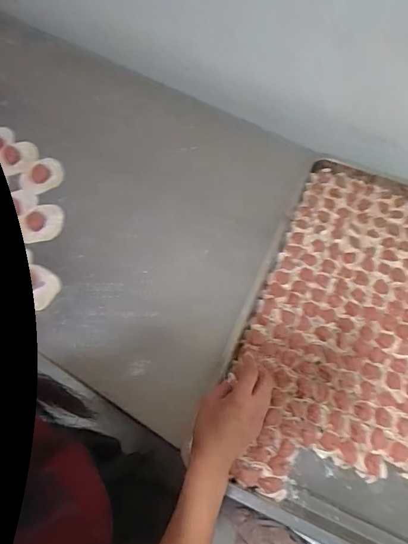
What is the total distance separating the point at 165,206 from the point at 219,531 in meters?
0.990

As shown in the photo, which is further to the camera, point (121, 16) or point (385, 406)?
point (121, 16)

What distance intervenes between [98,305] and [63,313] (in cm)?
5.7

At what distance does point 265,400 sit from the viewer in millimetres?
483

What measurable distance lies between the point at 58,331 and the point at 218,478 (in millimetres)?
354

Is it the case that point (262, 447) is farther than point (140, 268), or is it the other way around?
point (140, 268)

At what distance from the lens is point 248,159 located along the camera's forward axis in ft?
2.548

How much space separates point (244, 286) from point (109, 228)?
0.268m

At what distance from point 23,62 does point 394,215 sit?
0.896m

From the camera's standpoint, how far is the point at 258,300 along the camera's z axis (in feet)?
2.133

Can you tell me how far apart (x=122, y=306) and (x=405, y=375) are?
0.445 meters

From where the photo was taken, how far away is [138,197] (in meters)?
0.776

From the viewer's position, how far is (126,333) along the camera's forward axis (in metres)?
0.655

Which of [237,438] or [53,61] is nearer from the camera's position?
[237,438]

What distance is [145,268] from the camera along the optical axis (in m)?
0.707

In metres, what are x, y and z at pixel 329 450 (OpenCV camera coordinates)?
(0.166, 0.237, 0.539)

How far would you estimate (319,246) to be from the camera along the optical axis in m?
0.689

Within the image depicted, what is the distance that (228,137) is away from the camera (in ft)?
2.709

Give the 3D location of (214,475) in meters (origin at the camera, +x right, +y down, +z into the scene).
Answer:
(0.011, 0.219, 0.436)

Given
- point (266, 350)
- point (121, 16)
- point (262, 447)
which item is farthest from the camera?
point (121, 16)

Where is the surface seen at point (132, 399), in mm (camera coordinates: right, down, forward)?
(-107, 192, 612)

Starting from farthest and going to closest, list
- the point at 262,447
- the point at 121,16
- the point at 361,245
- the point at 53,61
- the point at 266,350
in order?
the point at 121,16, the point at 53,61, the point at 361,245, the point at 266,350, the point at 262,447

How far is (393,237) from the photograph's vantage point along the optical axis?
0.690 m
